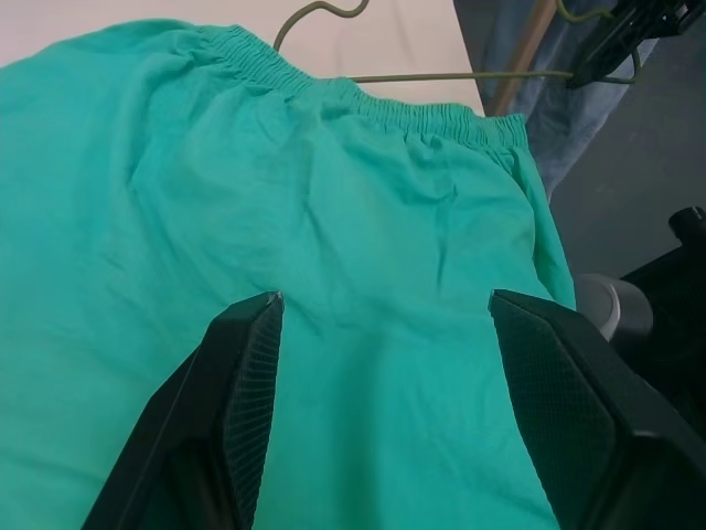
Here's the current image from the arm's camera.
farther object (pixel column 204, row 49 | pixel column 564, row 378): pixel column 204, row 49
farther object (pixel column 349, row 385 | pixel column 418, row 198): pixel column 418, row 198
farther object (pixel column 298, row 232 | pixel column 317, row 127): pixel column 317, row 127
